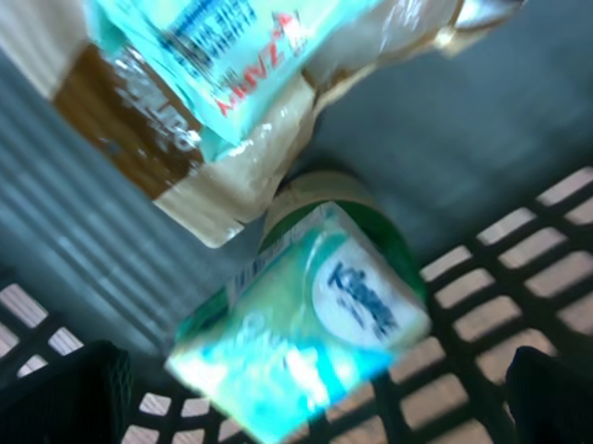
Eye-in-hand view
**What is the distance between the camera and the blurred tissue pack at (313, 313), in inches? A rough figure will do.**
approximately 5 inches

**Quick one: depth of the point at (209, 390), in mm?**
approximately 129 millimeters

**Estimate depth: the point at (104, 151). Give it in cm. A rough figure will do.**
approximately 21 centimeters

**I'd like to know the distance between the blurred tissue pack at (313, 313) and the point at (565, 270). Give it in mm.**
approximately 115 millimeters

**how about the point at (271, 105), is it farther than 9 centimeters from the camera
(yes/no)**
yes

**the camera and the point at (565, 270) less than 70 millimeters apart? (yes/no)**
no

